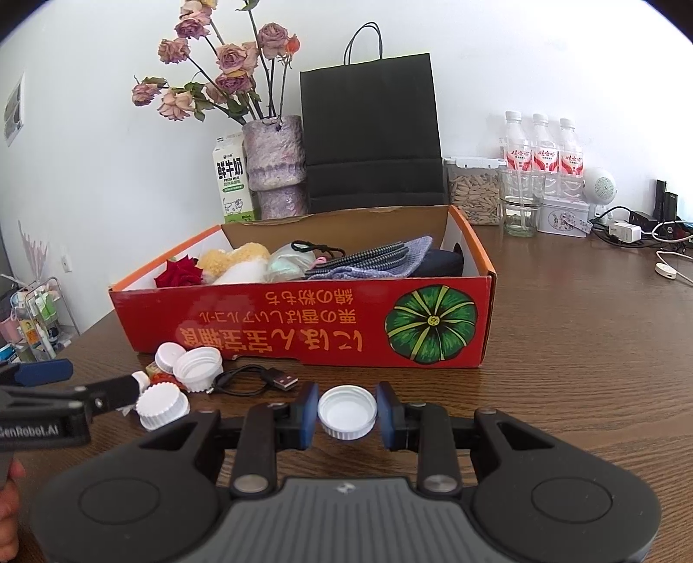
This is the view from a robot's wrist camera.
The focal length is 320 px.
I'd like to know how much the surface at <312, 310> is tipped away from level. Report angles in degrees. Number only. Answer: 87
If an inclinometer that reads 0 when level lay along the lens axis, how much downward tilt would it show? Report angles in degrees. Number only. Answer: 23
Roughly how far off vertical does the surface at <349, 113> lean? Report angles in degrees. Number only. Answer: 6
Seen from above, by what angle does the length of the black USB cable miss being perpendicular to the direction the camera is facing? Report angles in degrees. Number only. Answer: 9
